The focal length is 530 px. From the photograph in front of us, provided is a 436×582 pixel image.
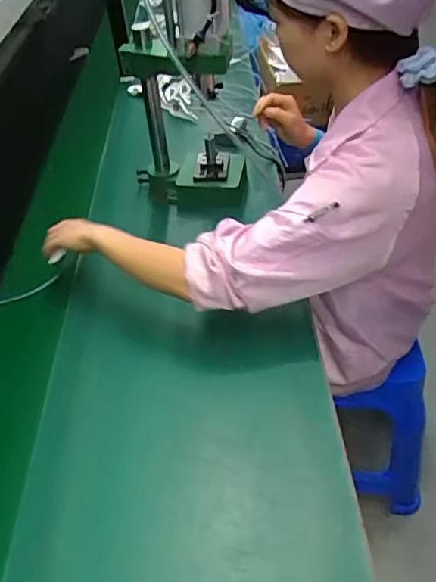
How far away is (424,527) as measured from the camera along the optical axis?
1.313m

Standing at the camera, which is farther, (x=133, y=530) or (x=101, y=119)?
(x=101, y=119)

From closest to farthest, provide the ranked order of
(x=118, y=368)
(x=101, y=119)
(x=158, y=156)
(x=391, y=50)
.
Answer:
(x=391, y=50) → (x=118, y=368) → (x=158, y=156) → (x=101, y=119)

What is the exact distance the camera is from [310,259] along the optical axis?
2.329 feet

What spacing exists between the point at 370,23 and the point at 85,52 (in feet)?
4.013

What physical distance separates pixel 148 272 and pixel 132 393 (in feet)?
0.551

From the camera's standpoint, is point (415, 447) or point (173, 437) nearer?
point (173, 437)

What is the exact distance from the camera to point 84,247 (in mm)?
822

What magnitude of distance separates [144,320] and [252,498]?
31.4 centimetres

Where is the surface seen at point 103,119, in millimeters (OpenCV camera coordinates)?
(-343, -511, 1558)

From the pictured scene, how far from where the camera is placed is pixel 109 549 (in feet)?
1.889

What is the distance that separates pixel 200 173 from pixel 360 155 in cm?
41.6

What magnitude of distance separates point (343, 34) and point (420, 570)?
1.185 metres

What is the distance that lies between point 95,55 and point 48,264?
2.706ft

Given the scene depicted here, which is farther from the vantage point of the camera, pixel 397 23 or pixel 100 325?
pixel 100 325

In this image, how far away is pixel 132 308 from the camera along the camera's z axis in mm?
829

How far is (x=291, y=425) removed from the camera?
69.4cm

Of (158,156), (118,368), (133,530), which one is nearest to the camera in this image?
(133,530)

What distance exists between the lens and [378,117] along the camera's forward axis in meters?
0.694

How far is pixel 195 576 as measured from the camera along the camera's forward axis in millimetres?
568

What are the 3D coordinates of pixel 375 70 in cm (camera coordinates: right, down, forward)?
(20.3, -28.5, 68.3)

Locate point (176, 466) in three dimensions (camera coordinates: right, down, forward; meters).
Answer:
(-0.050, 0.209, 0.646)

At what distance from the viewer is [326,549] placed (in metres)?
0.578
